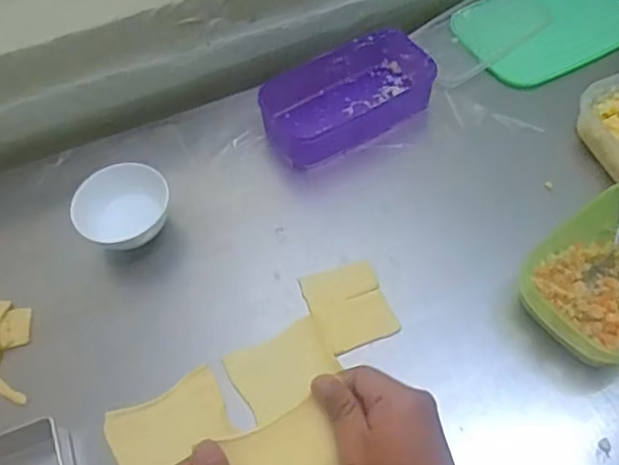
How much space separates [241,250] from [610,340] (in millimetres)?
384

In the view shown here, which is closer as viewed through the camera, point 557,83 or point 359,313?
point 359,313

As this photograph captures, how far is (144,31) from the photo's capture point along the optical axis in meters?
0.71

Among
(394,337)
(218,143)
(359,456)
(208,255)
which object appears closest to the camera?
(359,456)

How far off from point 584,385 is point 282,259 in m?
0.33

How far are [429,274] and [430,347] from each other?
80 mm

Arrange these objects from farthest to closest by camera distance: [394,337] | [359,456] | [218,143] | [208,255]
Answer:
[218,143], [208,255], [394,337], [359,456]

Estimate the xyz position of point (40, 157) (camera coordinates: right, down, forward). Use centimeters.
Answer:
(-32.5, -9.0, 73.5)

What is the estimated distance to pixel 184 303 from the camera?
0.65 metres

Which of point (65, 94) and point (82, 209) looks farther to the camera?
point (65, 94)

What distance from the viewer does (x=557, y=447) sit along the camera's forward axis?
0.53 m

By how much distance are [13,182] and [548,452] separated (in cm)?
65.9

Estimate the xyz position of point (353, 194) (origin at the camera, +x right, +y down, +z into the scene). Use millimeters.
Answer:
(51, -44, 685)

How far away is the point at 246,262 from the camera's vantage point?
657 millimetres

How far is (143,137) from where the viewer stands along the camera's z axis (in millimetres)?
772

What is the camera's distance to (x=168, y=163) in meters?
0.73

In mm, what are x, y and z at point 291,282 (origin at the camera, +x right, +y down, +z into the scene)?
(-19, 53, 632)

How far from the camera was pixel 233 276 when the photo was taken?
0.66m

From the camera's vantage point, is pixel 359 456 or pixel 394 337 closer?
pixel 359 456

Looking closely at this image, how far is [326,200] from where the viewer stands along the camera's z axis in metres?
0.68

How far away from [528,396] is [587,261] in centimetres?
15.6

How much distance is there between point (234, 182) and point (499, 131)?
13.03 inches

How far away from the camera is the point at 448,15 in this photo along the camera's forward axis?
0.85 metres
